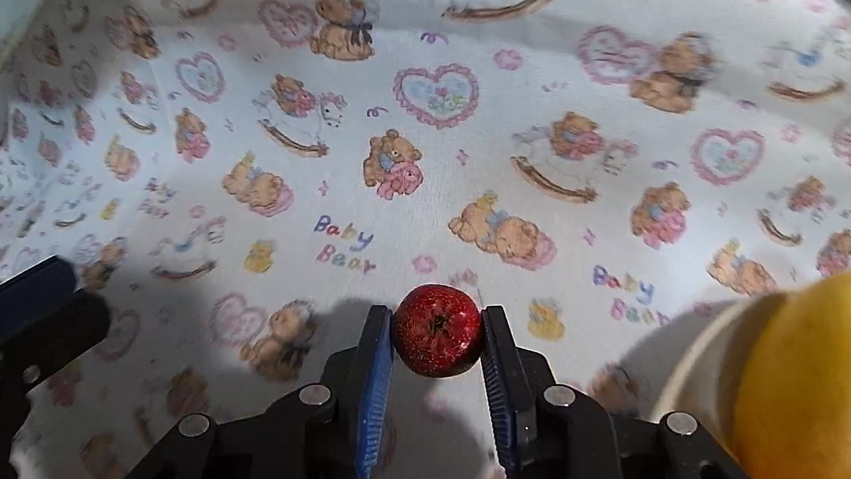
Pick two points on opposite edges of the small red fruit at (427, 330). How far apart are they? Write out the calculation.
Real span ≈ 2.5 cm
Edge pixels: (393, 330), (481, 330)
Apparent span = 481 - 393 = 88 px
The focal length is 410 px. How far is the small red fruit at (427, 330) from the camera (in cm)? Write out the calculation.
Distance from the camera = focal length · real span / apparent span = 410 · 2.5 / 88 = 11.6 cm
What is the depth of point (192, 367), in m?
0.142
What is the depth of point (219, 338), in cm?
15.1
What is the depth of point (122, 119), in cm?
21.6
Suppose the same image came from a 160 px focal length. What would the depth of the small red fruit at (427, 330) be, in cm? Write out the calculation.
Distance from the camera = focal length · real span / apparent span = 160 · 2.5 / 88 = 4.5 cm
